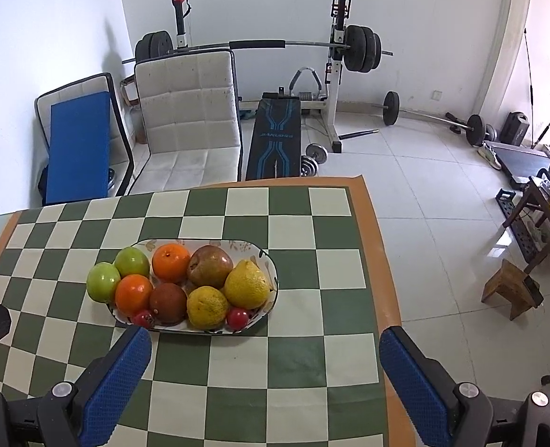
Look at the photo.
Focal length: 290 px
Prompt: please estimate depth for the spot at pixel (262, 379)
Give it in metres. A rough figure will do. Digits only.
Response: 0.35

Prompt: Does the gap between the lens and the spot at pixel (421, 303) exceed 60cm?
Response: yes

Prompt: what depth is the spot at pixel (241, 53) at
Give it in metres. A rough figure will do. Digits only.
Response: 1.88

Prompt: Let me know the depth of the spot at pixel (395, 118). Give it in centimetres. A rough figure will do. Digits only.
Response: 208

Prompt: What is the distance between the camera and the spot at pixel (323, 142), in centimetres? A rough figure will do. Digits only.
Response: 199

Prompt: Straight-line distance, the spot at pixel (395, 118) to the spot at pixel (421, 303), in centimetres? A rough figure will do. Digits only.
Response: 152

